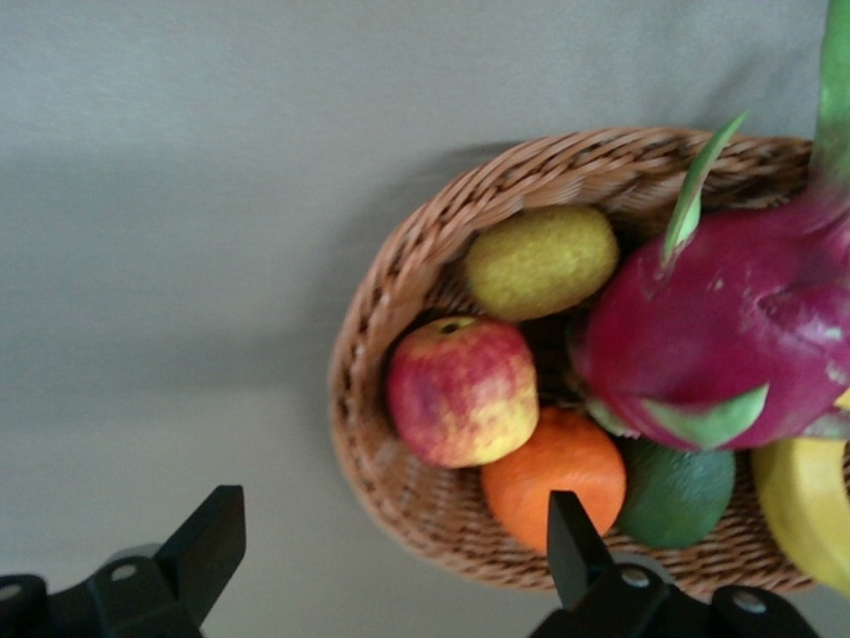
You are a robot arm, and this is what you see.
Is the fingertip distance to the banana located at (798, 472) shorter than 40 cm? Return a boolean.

true

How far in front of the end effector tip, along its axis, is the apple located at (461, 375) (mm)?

55 mm

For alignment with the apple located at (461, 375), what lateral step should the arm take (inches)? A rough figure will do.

1 in to the right

